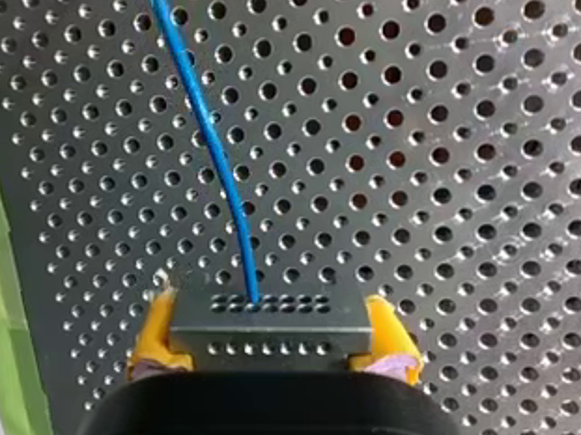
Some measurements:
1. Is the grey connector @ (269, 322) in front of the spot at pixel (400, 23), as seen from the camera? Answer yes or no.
Yes.
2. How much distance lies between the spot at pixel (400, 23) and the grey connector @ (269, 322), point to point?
7.7 inches.
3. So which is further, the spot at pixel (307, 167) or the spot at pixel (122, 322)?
The spot at pixel (122, 322).
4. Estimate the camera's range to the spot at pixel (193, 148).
11.8 inches.
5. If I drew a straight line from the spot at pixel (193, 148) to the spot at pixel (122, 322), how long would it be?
4.9 inches.
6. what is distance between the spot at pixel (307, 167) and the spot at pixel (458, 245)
3.4 inches.
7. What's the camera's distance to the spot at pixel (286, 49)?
10.8 inches.
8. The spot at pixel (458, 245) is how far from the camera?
11.4 inches.
